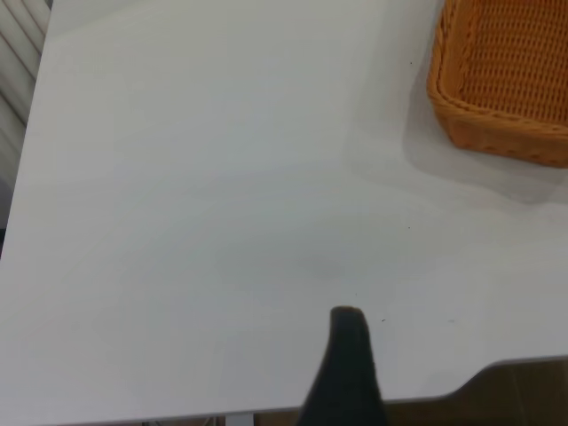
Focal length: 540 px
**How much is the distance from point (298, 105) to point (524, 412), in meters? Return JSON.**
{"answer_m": 0.77}

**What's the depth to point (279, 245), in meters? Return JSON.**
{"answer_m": 0.52}

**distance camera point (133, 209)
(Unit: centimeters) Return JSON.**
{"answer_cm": 55}

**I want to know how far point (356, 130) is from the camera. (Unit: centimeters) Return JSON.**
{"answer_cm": 57}

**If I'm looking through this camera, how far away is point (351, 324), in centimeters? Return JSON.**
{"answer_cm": 11}

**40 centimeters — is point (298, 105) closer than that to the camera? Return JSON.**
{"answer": false}

